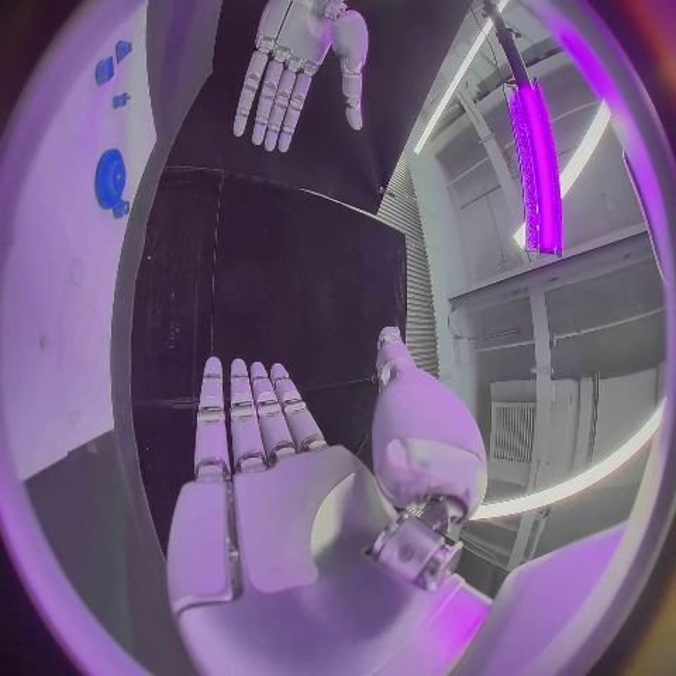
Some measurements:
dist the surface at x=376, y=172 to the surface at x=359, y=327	0.75 m
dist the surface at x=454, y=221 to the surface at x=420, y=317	1.51 m
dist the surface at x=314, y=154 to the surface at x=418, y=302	1.10 m
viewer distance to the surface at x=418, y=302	1.39 m
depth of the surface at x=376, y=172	0.95 m
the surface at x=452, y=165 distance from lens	2.00 m
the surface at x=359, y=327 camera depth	1.02 m
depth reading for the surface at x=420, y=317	1.38 m
